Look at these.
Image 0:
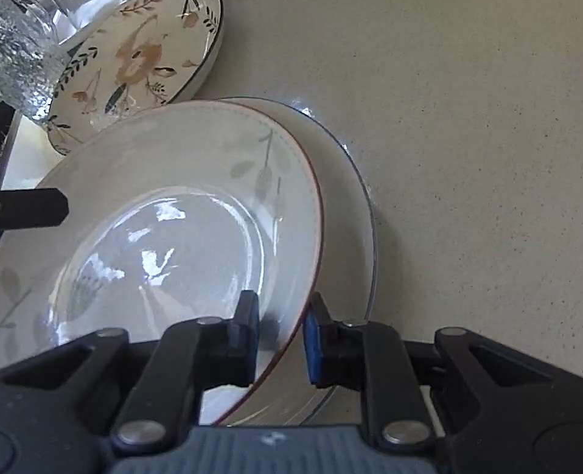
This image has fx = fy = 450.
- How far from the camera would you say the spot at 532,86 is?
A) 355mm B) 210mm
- B
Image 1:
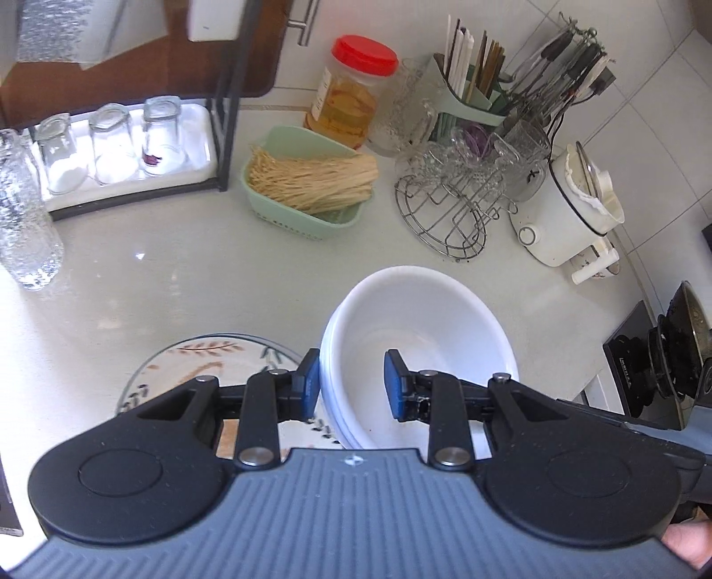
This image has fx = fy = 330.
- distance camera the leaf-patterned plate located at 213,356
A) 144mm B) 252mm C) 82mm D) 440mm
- B
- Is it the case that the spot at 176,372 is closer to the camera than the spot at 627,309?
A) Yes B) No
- A
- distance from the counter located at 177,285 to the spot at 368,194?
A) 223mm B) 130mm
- A
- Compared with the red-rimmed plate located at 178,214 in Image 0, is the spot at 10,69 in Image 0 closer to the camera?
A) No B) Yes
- A
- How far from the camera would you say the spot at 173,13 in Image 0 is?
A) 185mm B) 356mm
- B
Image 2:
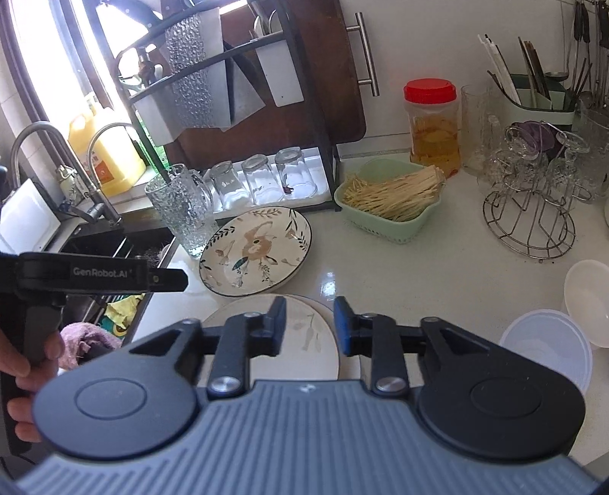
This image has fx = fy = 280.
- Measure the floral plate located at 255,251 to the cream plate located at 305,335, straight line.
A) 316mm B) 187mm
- B
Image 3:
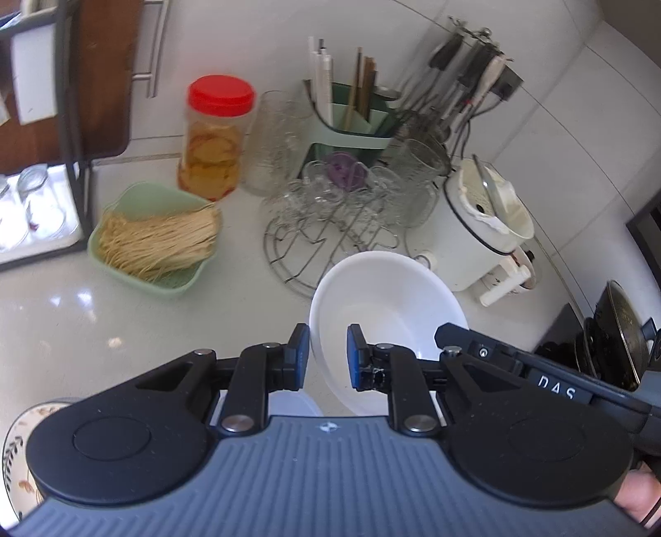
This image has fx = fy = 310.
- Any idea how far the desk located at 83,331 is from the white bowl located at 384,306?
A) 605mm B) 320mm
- B
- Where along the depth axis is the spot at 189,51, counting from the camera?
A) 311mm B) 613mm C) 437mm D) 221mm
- A
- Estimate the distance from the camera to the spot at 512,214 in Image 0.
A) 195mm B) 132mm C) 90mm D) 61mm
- A
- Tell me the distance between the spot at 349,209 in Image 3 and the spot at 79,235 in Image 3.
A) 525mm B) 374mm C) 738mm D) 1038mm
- B
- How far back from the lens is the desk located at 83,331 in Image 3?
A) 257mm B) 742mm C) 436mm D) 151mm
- A
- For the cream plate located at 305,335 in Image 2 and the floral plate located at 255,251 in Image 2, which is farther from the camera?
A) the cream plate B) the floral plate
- B
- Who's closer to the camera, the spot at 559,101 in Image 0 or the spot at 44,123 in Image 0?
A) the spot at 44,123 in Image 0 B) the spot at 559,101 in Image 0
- B
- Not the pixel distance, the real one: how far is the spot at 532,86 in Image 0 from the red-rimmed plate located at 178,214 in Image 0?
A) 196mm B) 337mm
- A
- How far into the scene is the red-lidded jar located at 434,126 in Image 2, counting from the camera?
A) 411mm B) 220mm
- A
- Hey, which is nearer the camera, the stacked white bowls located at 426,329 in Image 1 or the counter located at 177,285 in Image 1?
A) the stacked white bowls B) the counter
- A
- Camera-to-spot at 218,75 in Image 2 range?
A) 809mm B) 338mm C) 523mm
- B
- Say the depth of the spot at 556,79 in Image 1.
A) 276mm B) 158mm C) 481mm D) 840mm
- C
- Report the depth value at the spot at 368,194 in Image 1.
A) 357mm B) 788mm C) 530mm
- A
